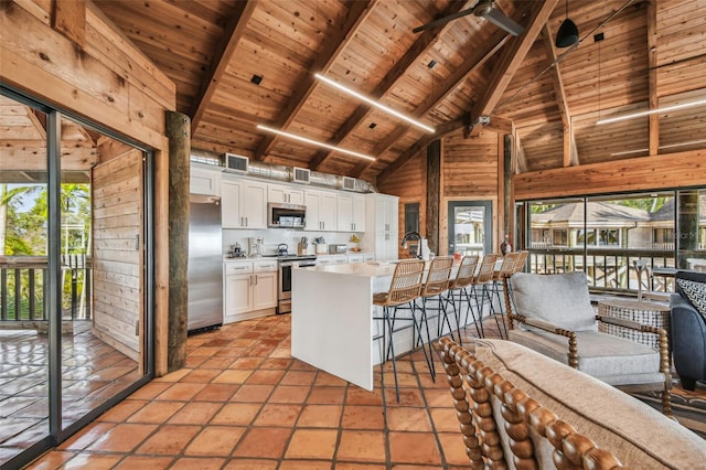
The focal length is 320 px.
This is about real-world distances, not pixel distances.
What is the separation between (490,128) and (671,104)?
10.2 ft

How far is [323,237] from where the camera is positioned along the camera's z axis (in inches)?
280

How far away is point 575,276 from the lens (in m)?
2.88

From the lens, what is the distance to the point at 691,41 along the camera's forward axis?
17.1ft

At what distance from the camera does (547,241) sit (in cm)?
720

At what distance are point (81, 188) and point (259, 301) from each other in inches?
106

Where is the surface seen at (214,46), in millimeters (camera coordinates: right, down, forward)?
(-1830, -2486, 4164)

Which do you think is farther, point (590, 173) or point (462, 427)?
point (590, 173)

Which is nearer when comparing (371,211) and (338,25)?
(338,25)

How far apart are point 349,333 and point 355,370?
0.31 m

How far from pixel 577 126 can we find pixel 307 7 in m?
6.54

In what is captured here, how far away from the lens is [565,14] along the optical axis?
5340 mm

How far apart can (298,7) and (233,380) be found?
14.5ft

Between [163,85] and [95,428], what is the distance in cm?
285

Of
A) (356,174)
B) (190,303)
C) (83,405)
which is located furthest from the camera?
(356,174)

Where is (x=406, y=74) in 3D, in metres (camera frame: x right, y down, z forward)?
(0.92, -2.76, 5.41)

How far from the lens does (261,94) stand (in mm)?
5168

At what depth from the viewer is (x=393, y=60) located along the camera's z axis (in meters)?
5.26

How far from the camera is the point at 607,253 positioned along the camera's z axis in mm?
6680

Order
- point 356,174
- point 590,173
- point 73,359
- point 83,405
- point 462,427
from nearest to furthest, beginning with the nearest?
point 462,427
point 83,405
point 73,359
point 590,173
point 356,174

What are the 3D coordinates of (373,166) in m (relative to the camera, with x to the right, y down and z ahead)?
(0.53, -1.80, 8.23)

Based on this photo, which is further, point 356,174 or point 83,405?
point 356,174

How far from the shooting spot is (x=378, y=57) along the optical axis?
5148mm
